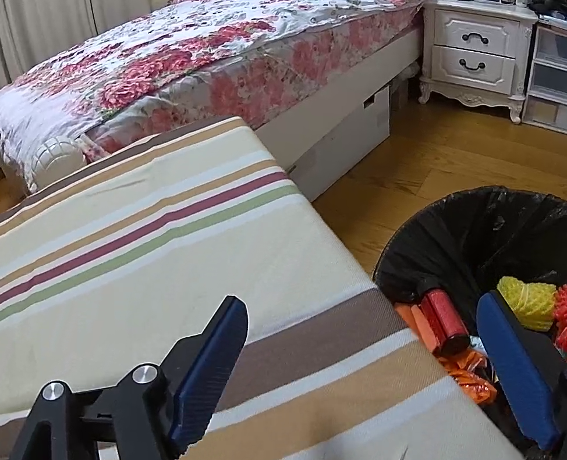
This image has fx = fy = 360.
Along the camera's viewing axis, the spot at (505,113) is 149 cm out.
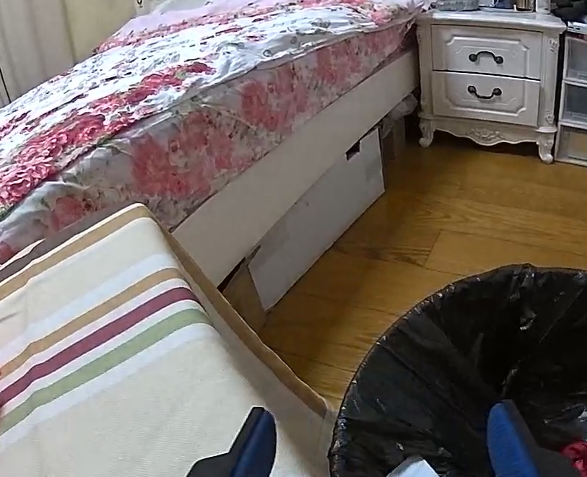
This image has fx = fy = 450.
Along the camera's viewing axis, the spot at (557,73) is 133 cm out.
